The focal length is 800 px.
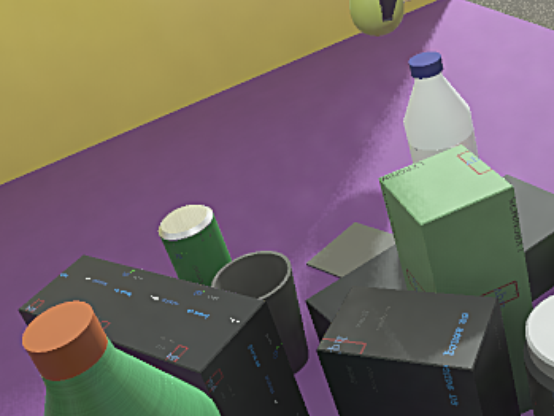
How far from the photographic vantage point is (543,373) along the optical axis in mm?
478

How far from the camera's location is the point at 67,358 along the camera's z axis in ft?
1.041

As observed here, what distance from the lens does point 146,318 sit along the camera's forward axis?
1.604ft

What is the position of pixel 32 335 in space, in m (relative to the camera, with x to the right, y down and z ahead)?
(-0.099, 0.052, 0.326)

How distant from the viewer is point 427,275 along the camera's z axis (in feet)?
1.763

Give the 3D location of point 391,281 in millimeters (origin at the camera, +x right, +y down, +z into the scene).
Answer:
(100, 65, 696)

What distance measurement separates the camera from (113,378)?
0.332 metres

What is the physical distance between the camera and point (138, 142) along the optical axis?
1253 millimetres

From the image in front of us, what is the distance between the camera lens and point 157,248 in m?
0.968

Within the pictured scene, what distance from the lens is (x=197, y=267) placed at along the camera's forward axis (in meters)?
0.731

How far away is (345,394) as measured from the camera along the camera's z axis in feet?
1.680

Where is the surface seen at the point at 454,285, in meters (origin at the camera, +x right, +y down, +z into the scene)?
(0.119, 0.052, 0.533)
